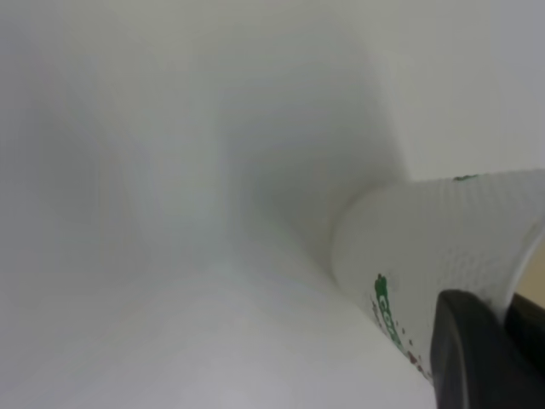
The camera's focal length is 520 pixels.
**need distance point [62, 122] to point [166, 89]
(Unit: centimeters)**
4.3cm

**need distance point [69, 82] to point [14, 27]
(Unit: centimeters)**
2.7cm

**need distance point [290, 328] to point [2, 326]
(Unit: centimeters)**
12.0cm

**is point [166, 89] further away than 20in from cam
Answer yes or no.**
no

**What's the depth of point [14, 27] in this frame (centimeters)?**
19.6cm

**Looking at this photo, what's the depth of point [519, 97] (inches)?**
11.4in

